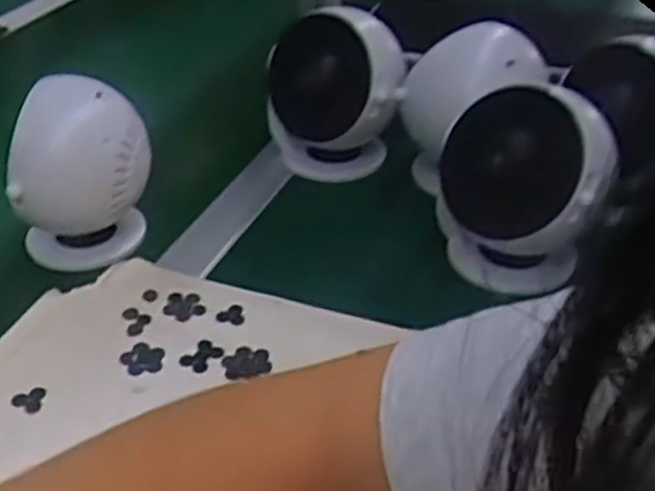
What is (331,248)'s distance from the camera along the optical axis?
0.677 metres

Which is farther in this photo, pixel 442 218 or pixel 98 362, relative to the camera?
pixel 442 218

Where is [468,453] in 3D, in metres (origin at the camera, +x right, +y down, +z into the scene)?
(0.048, 0.070, 0.285)

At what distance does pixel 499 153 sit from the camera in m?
0.518

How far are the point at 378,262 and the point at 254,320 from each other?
0.593 feet

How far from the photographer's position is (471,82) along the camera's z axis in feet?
2.101

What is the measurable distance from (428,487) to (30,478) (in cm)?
15.0

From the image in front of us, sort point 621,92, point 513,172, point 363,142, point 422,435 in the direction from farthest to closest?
1. point 363,142
2. point 621,92
3. point 513,172
4. point 422,435

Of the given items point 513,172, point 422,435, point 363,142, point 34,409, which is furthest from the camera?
point 363,142

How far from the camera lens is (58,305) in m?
0.520

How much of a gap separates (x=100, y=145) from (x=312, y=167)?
20.4cm

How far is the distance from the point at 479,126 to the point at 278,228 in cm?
20.1

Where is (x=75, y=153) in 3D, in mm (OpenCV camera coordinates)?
(-162, -59, 528)

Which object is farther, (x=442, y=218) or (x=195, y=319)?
(x=442, y=218)

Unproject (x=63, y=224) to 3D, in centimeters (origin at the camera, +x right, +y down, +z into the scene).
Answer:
(-18.0, -1.4, 56.0)

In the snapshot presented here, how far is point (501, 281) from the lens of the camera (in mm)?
563

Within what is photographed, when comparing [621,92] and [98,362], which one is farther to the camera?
[621,92]

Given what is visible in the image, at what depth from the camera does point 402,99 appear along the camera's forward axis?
63.5 cm

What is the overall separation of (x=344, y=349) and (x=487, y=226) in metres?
0.116

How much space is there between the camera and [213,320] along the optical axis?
0.528 metres

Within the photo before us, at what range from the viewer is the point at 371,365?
32.2 centimetres

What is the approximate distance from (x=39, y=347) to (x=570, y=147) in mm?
350

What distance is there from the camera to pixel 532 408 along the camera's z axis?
28.6cm
